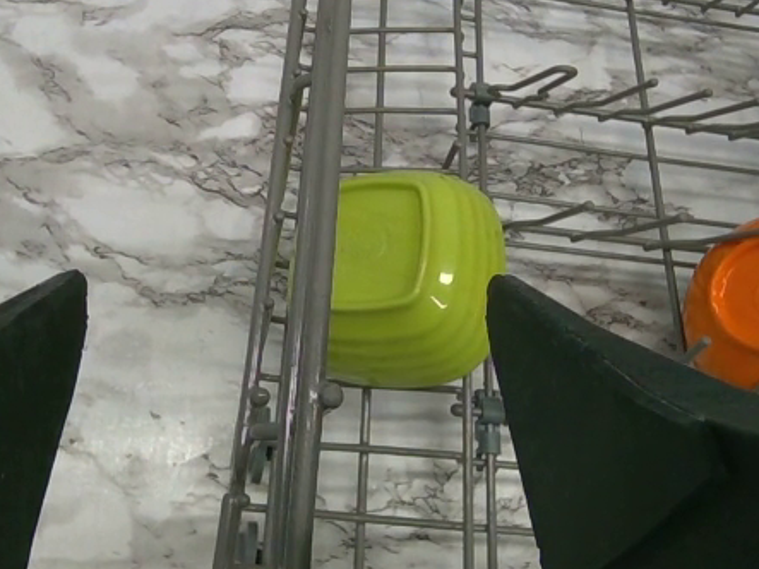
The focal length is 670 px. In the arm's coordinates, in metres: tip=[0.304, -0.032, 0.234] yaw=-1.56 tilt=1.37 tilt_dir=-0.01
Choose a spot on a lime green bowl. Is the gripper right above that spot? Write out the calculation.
Lime green bowl: pixel (405, 285)
Where the gripper would land: (253, 446)
Gap right in the image: about 0.056 m
Gap up in the image: about 0.047 m
Image right, in the arm's axes = (cos(yaw), sin(yaw)) = (cos(-1.56), sin(-1.56)) = (0.011, -1.000)
Image up, in the arm's axes = (-sin(yaw), cos(yaw)) = (1.000, 0.011)
Move = gap right * image right + gap up * image up = 0.056 * (0.011, -1.000) + 0.047 * (1.000, 0.011) = (0.048, -0.055) m
Target = tip + move = (0.304, -0.032) + (0.048, -0.055) = (0.352, -0.087) m
Distance to move = sqrt(0.048^2 + (-0.055)^2) = 0.073 m
Lined up (within 0.02 m)? 0.073 >= 0.02, so no
